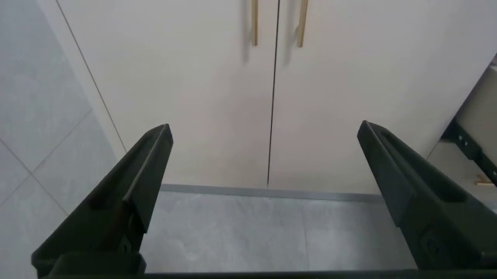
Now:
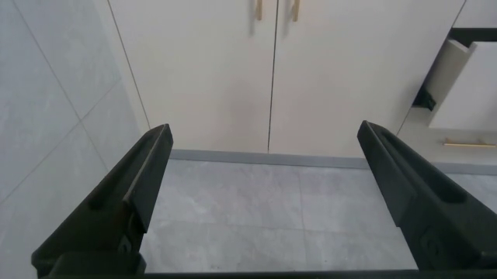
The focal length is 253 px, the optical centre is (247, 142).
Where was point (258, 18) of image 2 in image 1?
[254, 43]
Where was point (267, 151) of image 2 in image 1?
[266, 186]
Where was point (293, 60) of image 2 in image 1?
[297, 90]
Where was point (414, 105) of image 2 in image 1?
[443, 139]
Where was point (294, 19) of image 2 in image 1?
[299, 44]
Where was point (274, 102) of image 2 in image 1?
[274, 136]
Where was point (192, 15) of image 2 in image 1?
[170, 39]
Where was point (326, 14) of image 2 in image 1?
[339, 36]
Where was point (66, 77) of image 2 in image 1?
[6, 123]
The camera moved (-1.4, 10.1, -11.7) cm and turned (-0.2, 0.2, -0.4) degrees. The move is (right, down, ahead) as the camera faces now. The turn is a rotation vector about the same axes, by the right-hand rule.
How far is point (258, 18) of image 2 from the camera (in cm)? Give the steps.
Same point in image 1: (254, 43)
Lens distortion: small
With the camera's turn undone = (254, 43) rotated by (0.2, -0.2, 0.4) degrees = (254, 42)
Shift in y = 42 - 18 = 24 px
Pixels from centre = 42 - 142 = -100 px
Depth = (focal length * move down - pixels from centre * move ahead) / shift = (253 * 10.1 - (-100) * (-11.7)) / 24 = (2555.3 - 1170) / 24 = 1385.3 / 24 = 57.7 cm
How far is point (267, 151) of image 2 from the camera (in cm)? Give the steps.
Same point in image 1: (266, 186)
Lens distortion: small
With the camera's turn undone = (266, 186) rotated by (0.2, -0.2, 0.4) degrees = (265, 185)
Shift in y = 185 - 151 = 34 px
Pixels from centre = 185 - 142 = 43 px
Depth = (focal length * move down - pixels from centre * move ahead) / shift = (253 * 10.1 - 43 * (-11.7)) / 34 = (2555.3 - (-503.1)) / 34 = 3058.4 / 34 = 90.0 cm
